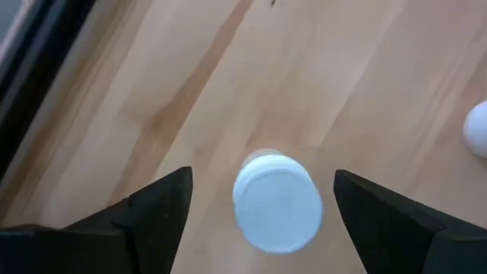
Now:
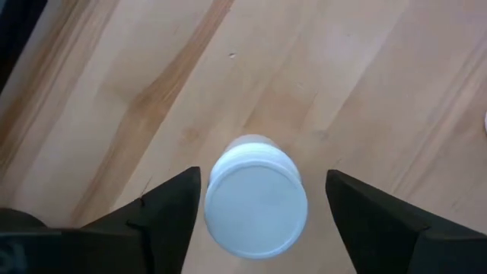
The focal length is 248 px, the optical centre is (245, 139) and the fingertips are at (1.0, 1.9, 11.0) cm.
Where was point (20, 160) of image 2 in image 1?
[46, 182]
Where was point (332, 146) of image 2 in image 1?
[329, 158]
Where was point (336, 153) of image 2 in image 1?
[334, 164]
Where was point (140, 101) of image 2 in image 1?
[154, 122]
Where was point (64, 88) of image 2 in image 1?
[87, 113]
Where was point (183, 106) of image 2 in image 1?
[191, 127]
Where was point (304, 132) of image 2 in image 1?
[301, 148]
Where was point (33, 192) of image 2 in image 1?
[57, 210]
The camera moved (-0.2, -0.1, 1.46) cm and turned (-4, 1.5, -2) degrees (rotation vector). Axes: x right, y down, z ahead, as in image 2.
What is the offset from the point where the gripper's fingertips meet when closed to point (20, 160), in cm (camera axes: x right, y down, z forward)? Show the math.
Same point in image 1: (46, 182)
Lens distortion: small
Without the rotation = (46, 182) rotated by (4, -1.5, 2) degrees = (36, 158)
Shift in x = 36 - 20 = 16 px
Pixels from centre = 36 - 245 = -209 px
Depth = (focal length * move right - pixels from centre * move ahead) / shift = (248 * (-0.2) - (-209) * 1.46) / 16 = (-49.6 - (-305.14)) / 16 = 255.54 / 16 = 16.0 cm
Right of the camera ~ -14.7 cm
Down from the camera ~ 1.4 cm
Offset = (right, down, depth) - fingertips = (-14.7, 1.4, 16.0) - (1.0, 1.9, 11.0) = (-15.7, -0.5, 5.0) cm
Would the fingertips close on that exact spot? no
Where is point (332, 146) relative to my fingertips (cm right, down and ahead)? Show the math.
Same point in image 1: (329, 158)
Lens distortion: small
Without the rotation = (329, 158) rotated by (4, -1.5, 2) degrees = (321, 143)
Shift in x = 321 - 332 = -11 px
Pixels from centre = 321 - 245 = 76 px
Depth = (focal length * move right - pixels from centre * move ahead) / shift = (248 * (-0.2) - 76 * 1.46) / (-11) = (-49.6 - 110.96) / (-11) = -160.56 / (-11) = 14.6 cm
Right of the camera = (x - centre x) * depth / focal length = (332 - 245) * 14.6 / 248 = 5.1 cm
Down from the camera = (y - centre y) * depth / focal length = (146 - 139) * 14.6 / 248 = 0.4 cm
Offset = (right, down, depth) - fingertips = (5.1, 0.4, 14.6) - (1.0, 1.9, 11.0) = (4.1, -1.5, 3.6) cm
Would the fingertips close on that exact spot? no
